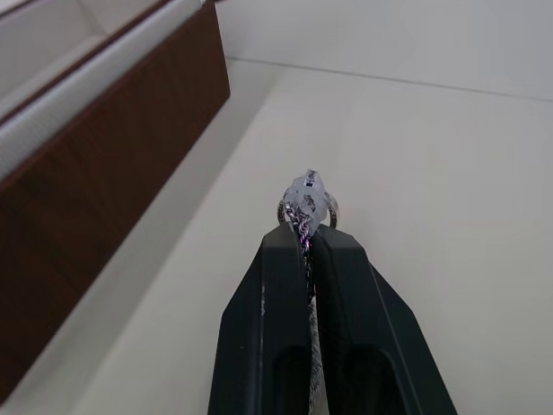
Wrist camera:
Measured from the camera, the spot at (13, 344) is 10 centimetres away.
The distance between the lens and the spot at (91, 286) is 13 centimetres.
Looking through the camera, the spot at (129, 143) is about 13 centimetres away.
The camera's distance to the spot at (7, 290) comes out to 10 centimetres.
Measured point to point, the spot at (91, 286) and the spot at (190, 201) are 5 centimetres apart.
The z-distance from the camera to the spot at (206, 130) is 19 centimetres.
